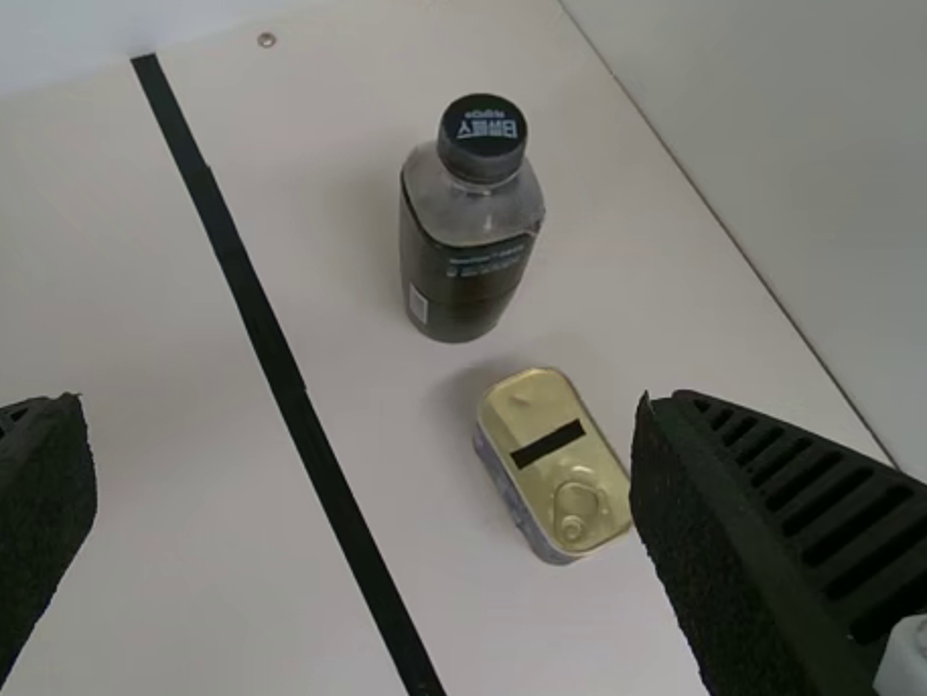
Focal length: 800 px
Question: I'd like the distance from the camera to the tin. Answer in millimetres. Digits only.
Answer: 429

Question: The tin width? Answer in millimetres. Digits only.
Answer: 62

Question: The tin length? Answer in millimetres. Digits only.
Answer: 100

